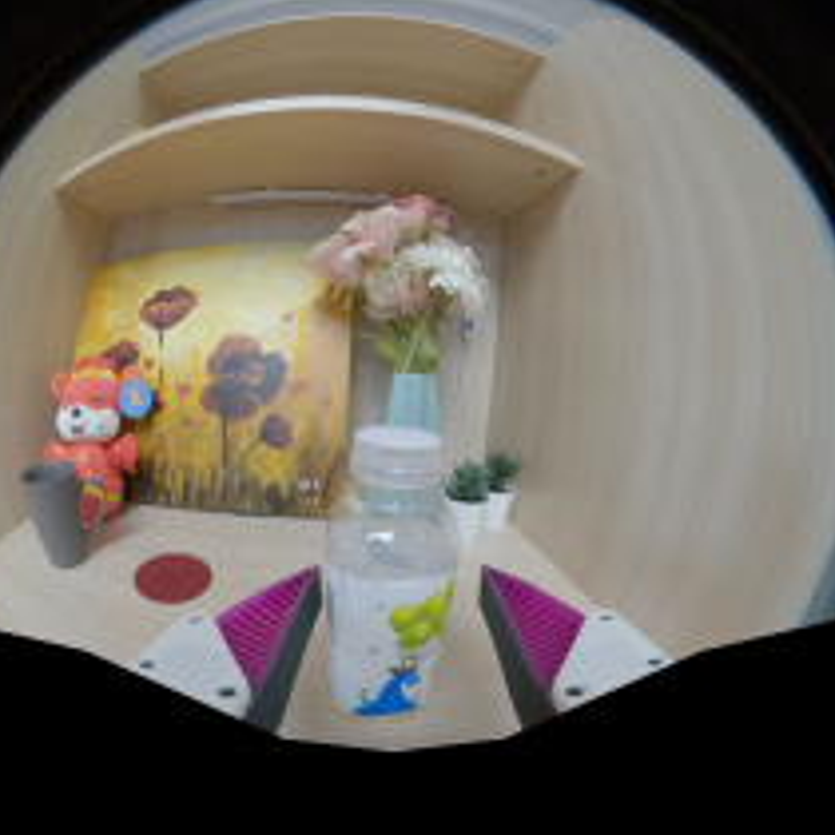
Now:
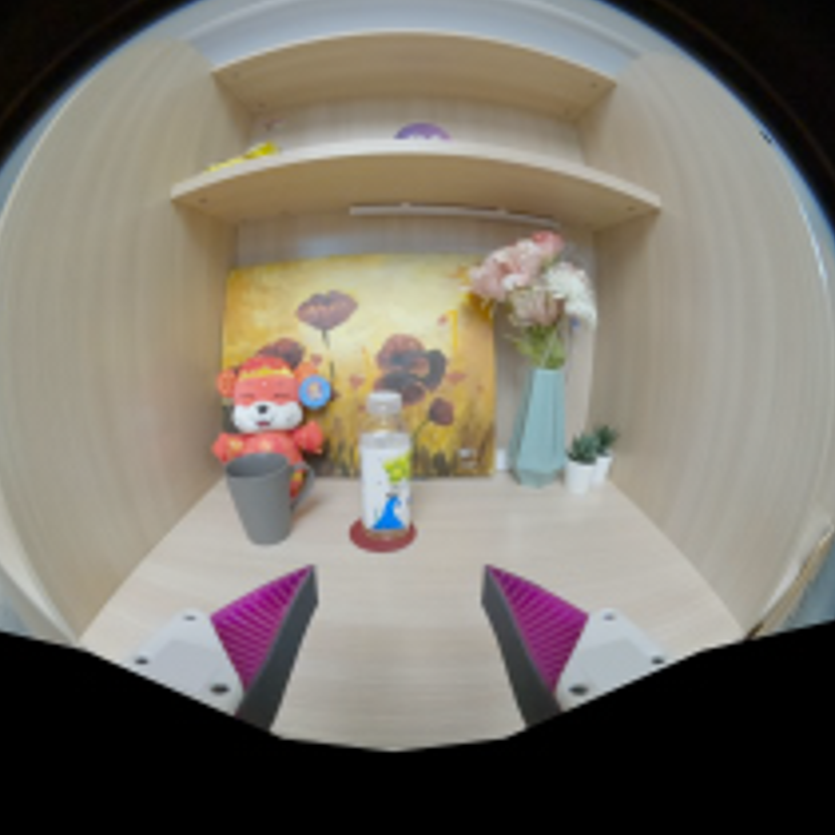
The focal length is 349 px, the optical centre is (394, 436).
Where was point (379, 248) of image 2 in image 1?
[238, 240]
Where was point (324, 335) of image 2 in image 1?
[160, 336]
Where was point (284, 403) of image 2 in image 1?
[99, 408]
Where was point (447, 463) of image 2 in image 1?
[283, 497]
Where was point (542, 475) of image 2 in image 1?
[405, 515]
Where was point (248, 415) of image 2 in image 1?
[64, 419]
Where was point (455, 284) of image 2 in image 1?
[309, 275]
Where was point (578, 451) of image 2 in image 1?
[459, 484]
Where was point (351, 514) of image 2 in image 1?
[155, 549]
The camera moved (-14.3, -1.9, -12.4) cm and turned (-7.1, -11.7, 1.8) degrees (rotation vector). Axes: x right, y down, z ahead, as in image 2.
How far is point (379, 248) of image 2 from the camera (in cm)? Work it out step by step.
Same point in image 1: (238, 240)
Lens distortion: too large to triangulate
Depth ≈ 58.7 cm
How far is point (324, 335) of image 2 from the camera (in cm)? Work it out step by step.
Same point in image 1: (160, 336)
Lens distortion: too large to triangulate
Depth ≈ 58.1 cm
